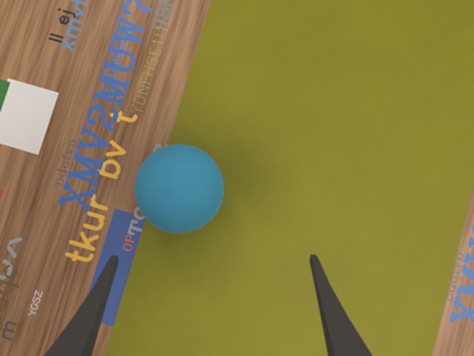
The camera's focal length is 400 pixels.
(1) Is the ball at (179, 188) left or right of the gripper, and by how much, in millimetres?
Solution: 23 millimetres to the left
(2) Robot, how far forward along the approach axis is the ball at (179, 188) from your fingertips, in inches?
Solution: 3.0 inches
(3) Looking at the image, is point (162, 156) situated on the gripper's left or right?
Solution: left
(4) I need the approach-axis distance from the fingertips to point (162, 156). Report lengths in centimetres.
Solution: 9.5 centimetres
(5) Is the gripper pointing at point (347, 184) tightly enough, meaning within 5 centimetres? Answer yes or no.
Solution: no
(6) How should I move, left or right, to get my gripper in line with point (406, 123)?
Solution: right
